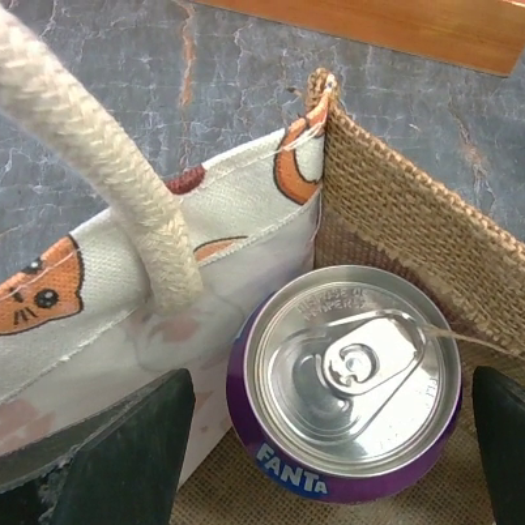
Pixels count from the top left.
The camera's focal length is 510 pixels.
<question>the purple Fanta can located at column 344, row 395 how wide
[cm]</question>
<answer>Looks like 5.9 centimeters.</answer>
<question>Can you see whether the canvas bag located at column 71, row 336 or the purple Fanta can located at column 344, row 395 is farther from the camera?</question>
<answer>I'd go with the purple Fanta can.</answer>
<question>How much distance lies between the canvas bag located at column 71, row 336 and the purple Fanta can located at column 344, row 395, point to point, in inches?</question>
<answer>Close to 2.4 inches.</answer>
